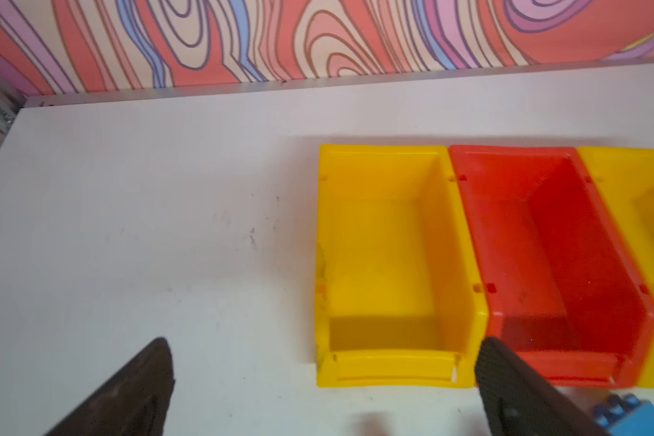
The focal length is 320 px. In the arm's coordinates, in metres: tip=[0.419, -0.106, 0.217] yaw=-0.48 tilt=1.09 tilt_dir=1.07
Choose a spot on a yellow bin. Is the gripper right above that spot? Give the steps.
Yellow bin: pixel (402, 311)
Where the gripper would land: (314, 401)
Gap right in the image ≈ 0.080 m
Gap up in the image ≈ 0.064 m
Image right, in the arm's axes = (cos(yaw), sin(yaw)) = (cos(-0.48), sin(-0.48)) = (0.887, -0.462)
Image up, in the arm's axes = (-sin(yaw), cos(yaw)) = (0.462, 0.887)
Move = gap right * image right + gap up * image up = 0.080 * (0.887, -0.462) + 0.064 * (0.462, 0.887) = (0.101, 0.020) m
Target = tip + move = (0.419, -0.106) + (0.101, 0.020) = (0.520, -0.086) m
Distance to move = sqrt(0.101^2 + 0.020^2) = 0.103 m
Lined up (within 0.02 m)? 0.103 >= 0.02, so no
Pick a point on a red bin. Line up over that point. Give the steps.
Red bin: pixel (572, 305)
Where the gripper would land: (314, 401)
Gap right in the image ≈ 0.232 m
Gap up in the image ≈ 0.064 m
Image right, in the arm's axes = (cos(yaw), sin(yaw)) = (cos(-0.48), sin(-0.48)) = (0.887, -0.462)
Image up, in the arm's axes = (-sin(yaw), cos(yaw)) = (0.462, 0.887)
Move = gap right * image right + gap up * image up = 0.232 * (0.887, -0.462) + 0.064 * (0.462, 0.887) = (0.235, -0.050) m
Target = tip + move = (0.419, -0.106) + (0.235, -0.050) = (0.654, -0.156) m
Distance to move = sqrt(0.235^2 + (-0.050)^2) = 0.240 m
Lined up already (within 0.02 m)? 0.240 >= 0.02, so no
